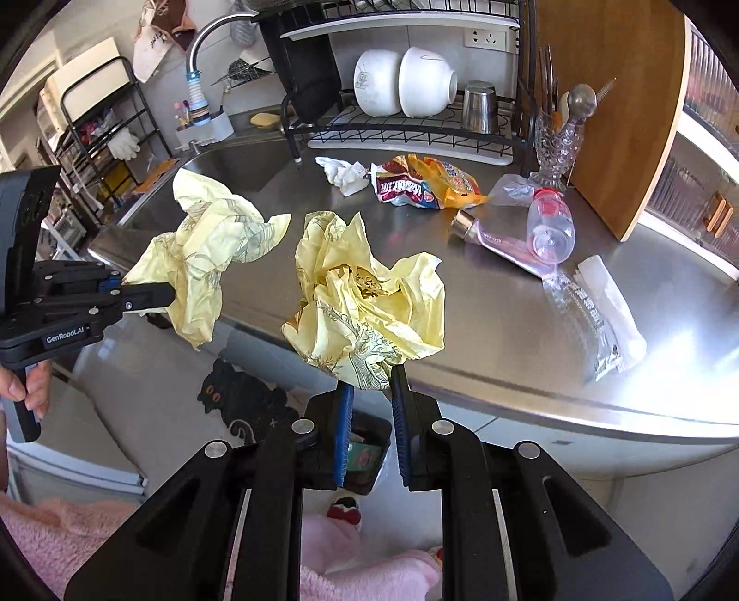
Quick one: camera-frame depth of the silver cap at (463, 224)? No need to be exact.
Approximately 29 cm.
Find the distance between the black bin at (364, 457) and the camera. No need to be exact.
Approximately 71 cm.
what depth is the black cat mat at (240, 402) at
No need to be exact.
Approximately 108 cm.
